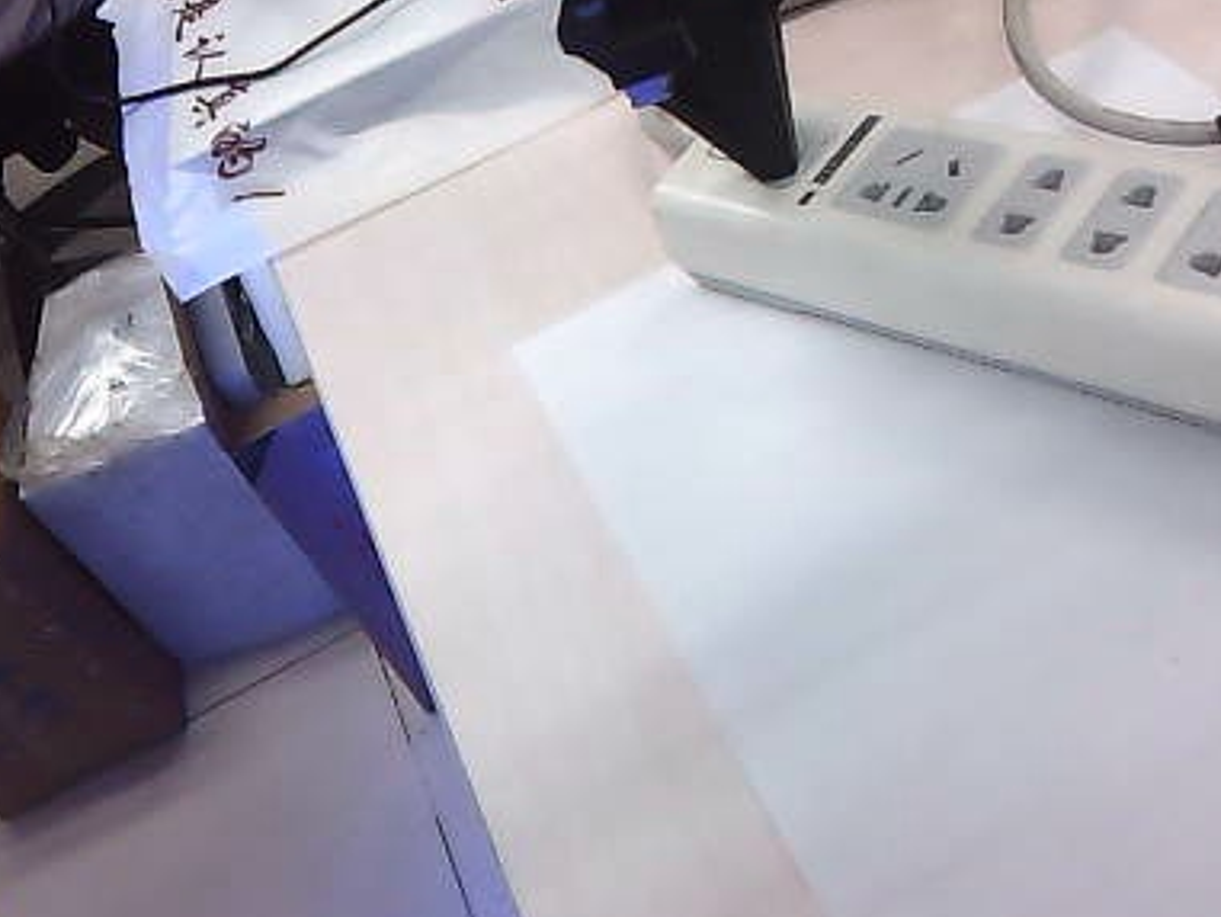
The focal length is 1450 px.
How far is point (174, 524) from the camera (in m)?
1.369
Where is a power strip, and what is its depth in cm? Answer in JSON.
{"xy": [1161, 280], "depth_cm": 33.0}
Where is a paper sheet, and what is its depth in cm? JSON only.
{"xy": [1039, 652], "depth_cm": 31.8}
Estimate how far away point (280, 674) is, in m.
1.487
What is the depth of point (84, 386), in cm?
139.1
